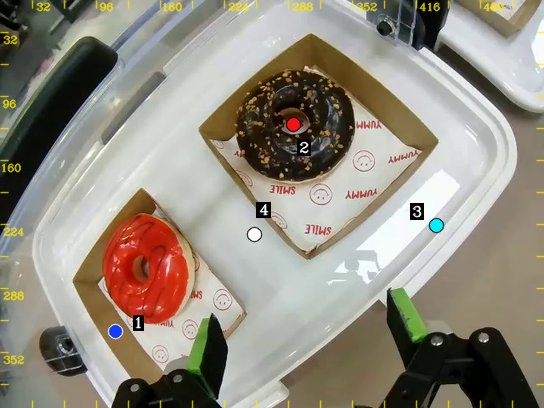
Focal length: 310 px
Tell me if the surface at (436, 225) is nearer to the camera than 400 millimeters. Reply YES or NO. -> YES
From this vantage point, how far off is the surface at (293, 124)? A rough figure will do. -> The z-distance from the camera to the surface at (293, 124) is 237 millimeters.
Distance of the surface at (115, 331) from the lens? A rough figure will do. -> From the lens, the surface at (115, 331) is about 253 millimeters away.
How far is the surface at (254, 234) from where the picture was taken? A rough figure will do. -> Seen from the camera, the surface at (254, 234) lies at a depth of 252 millimeters.
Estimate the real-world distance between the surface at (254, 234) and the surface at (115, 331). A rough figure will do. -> The surface at (254, 234) and the surface at (115, 331) are 167 millimeters apart.
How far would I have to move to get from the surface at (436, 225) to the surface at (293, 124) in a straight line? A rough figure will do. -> distance from the surface at (436, 225) to the surface at (293, 124) is roughly 137 millimeters
